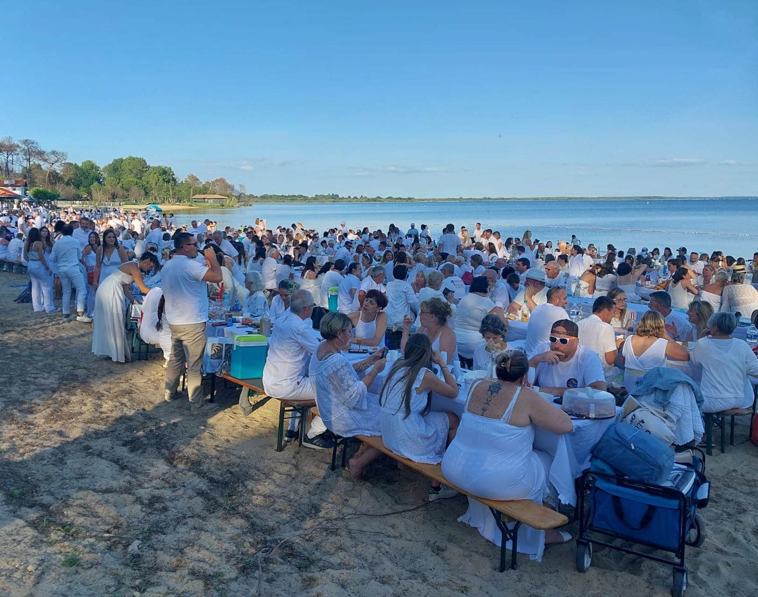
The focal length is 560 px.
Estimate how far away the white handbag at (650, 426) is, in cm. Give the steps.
Edges: (627, 414), (675, 441)
Physical size ≈ 32.3 cm
Size in pixels = √((675 - 627)² + (441 - 414)²) = 55 px
Distance from the camera = focal length × physical size / size in pixels = 560 × 32.3 / 55 = 328.9 cm
